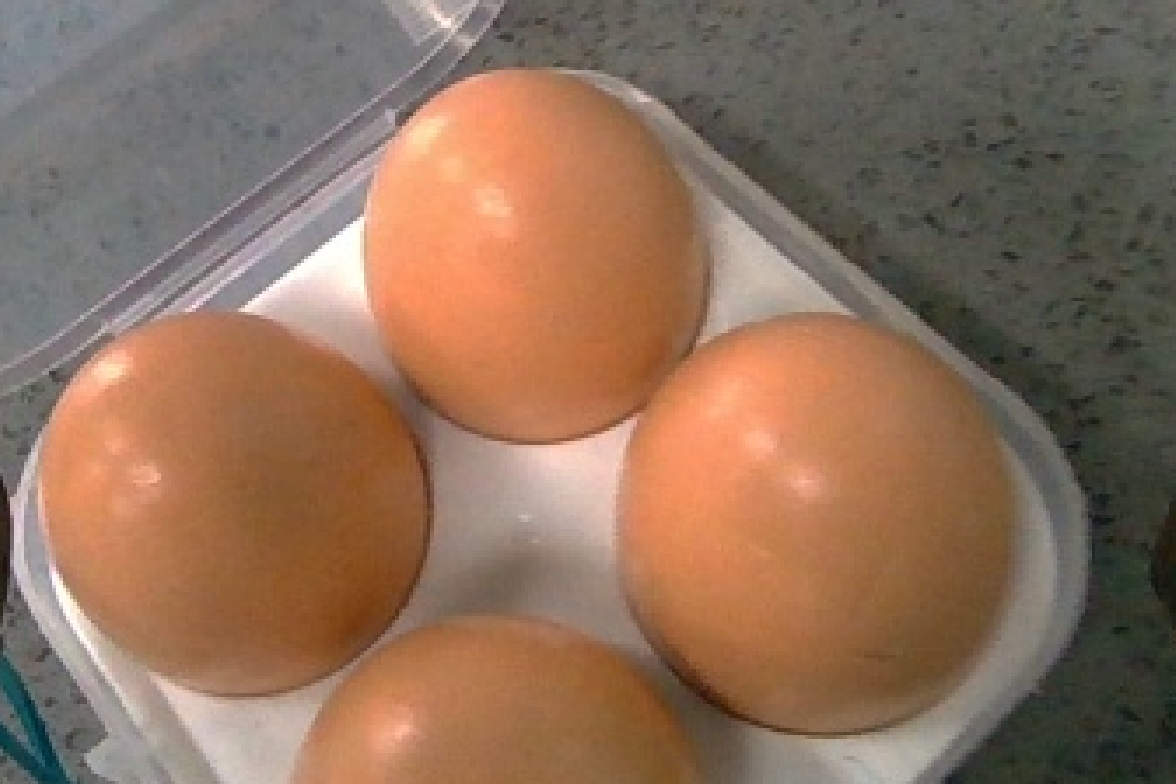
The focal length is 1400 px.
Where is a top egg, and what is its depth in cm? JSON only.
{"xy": [530, 218], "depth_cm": 15.8}
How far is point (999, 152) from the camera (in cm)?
21.2
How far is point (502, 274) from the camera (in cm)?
15.8
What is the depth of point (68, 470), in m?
0.149
